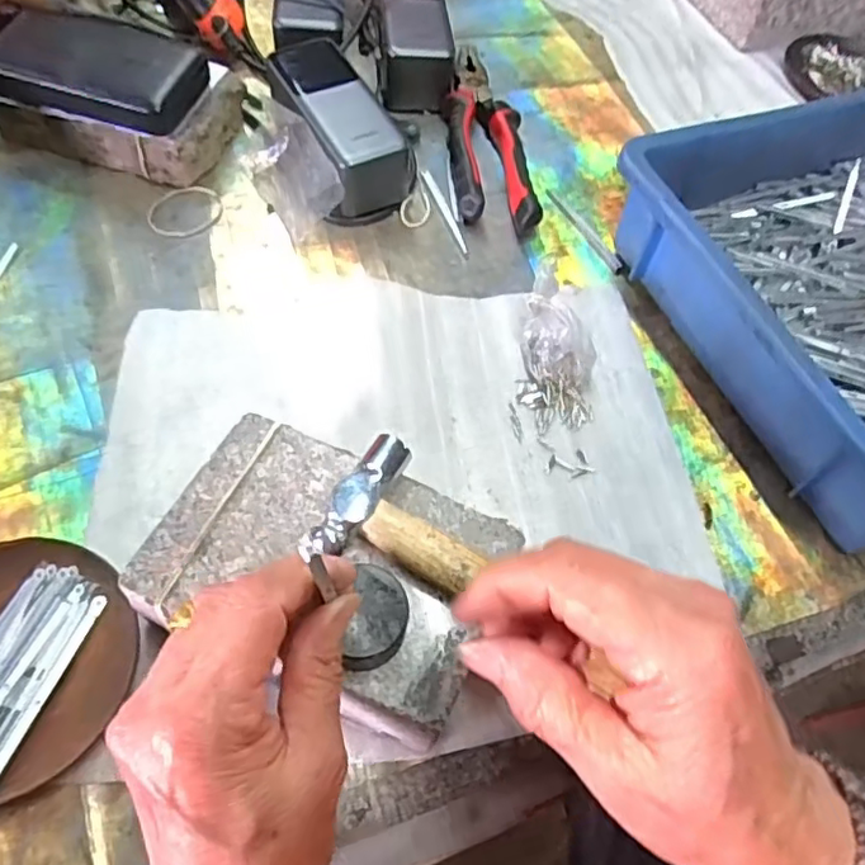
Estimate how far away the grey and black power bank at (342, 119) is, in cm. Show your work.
Edges: (303, 41), (385, 215)
Physical size across the line of sight ≈ 14.2 cm
Size in the image = sqrt((385 - 303)^2 + (215 - 41)^2) = 192 px
Focal length ≈ 710 px
Depth = focal length * physical size / size in the image = 710 * 14.2 / 192 = 52.5 cm
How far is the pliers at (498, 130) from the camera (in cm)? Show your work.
Edges: (472, 46), (518, 238)
Physical size across the line of sight ≈ 15.5 cm
Size in the image = sqrt((518 - 472)^2 + (238 - 46)^2) = 197 px
Depth = focal length * physical size / size in the image = 710 * 15.5 / 197 = 55.9 cm
